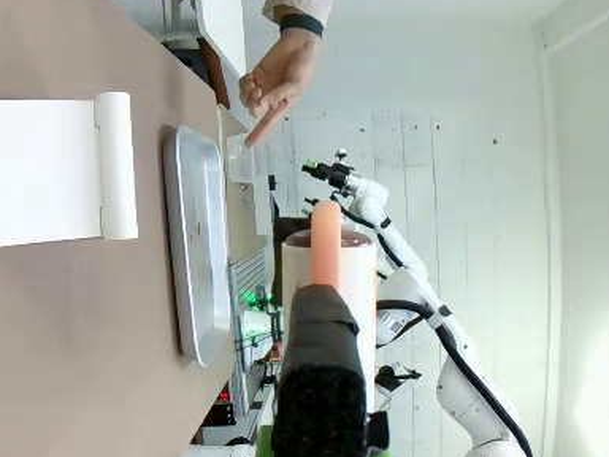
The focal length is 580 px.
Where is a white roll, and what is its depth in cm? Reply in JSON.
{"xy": [113, 124], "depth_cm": 39.2}
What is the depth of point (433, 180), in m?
3.812
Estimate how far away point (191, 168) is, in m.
0.935
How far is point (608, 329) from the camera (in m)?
2.942
